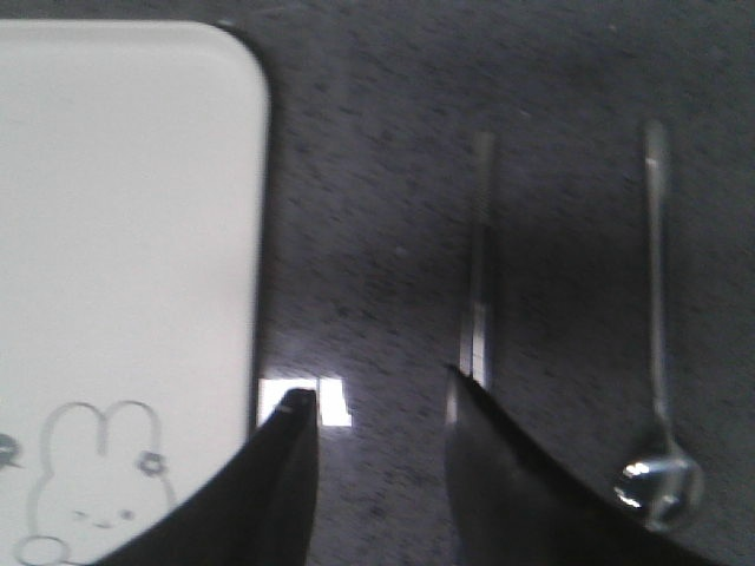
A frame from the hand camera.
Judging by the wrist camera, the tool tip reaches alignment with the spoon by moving down.
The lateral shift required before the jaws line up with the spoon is 11.7 centimeters to the right.
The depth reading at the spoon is 24.8 centimeters.
